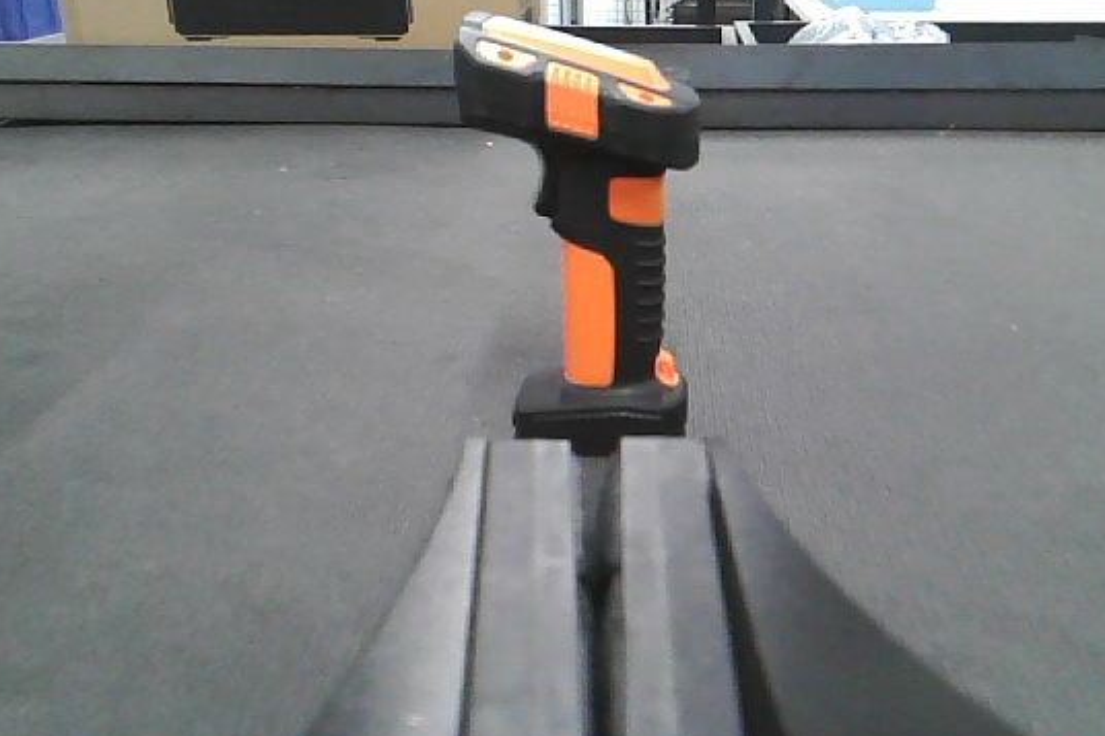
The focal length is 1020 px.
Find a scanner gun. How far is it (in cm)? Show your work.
Position in the image: (594, 221)
Edges: (577, 38), (577, 433)
Span in pixels = 433 − 38 = 395 px
Real span ≈ 16.7 cm
Depth = focal length × real span ÷ span in pixels = 1020 × 16.7 ÷ 395 = 43.1 cm
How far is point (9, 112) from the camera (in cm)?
106.2
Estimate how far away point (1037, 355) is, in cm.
53.3
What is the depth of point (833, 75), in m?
0.991
